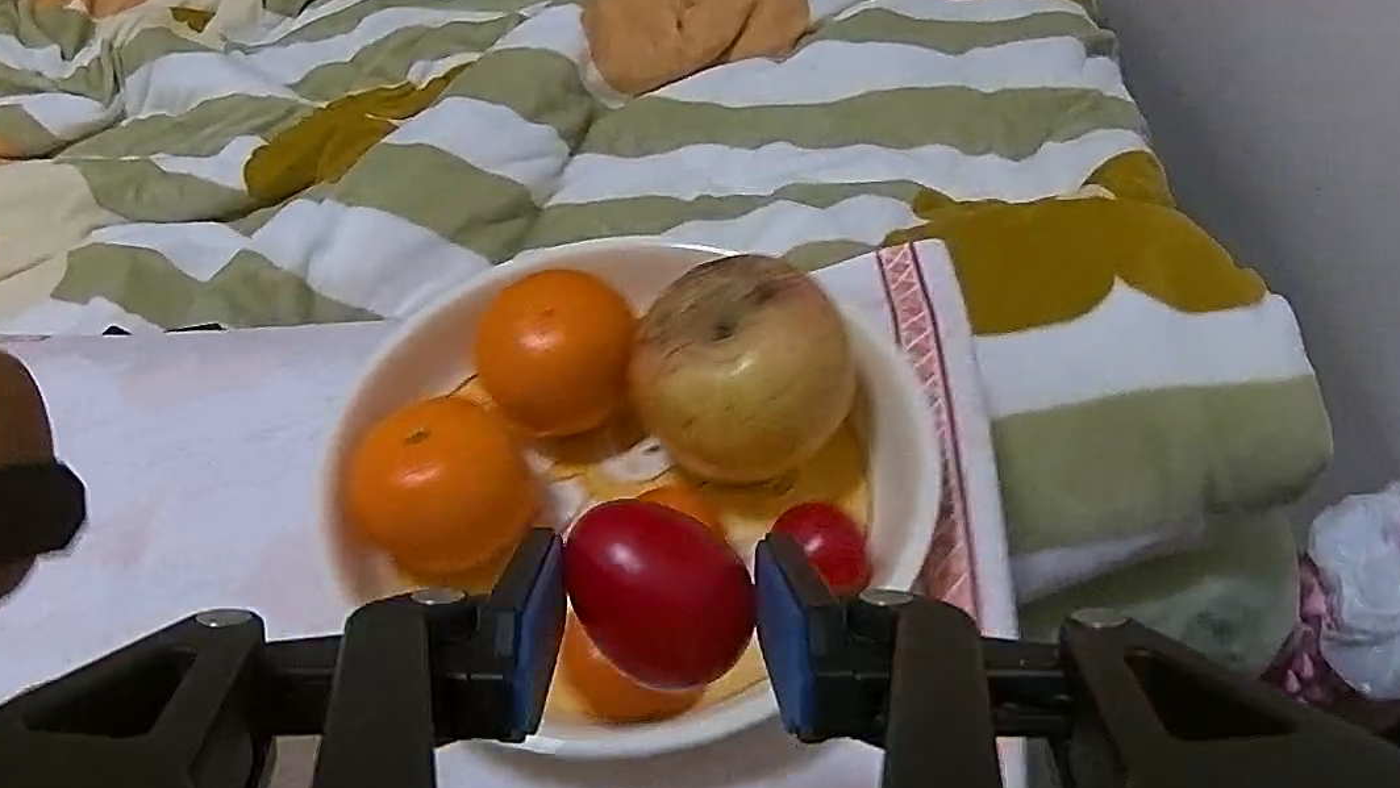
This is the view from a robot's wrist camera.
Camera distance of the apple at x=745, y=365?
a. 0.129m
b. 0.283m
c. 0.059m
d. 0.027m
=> b
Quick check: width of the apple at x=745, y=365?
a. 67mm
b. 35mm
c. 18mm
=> a
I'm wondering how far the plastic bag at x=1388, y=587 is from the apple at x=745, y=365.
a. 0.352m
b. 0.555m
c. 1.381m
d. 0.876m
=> b
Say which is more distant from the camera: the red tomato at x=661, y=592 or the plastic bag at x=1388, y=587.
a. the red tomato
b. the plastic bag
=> b
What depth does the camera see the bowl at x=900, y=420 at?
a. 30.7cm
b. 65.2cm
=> a
